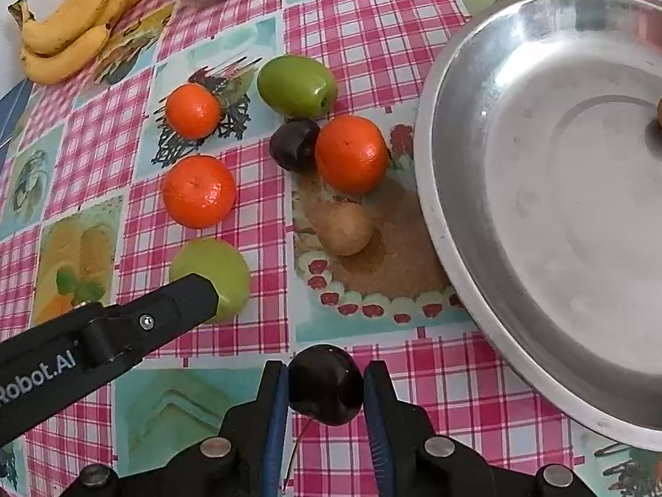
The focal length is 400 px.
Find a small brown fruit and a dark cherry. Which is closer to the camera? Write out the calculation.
Small brown fruit: at (349, 228), depth: about 16.7 cm
Dark cherry: at (326, 388), depth: about 11.6 cm
Comparison: 11.6 < 16.7
Closer to the camera: dark cherry
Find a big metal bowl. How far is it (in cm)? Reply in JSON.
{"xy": [459, 190], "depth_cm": 16.0}
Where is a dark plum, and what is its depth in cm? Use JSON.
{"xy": [294, 142], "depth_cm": 19.2}
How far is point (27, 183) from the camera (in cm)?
33.8
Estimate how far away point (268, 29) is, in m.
0.258
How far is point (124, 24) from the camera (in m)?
0.370
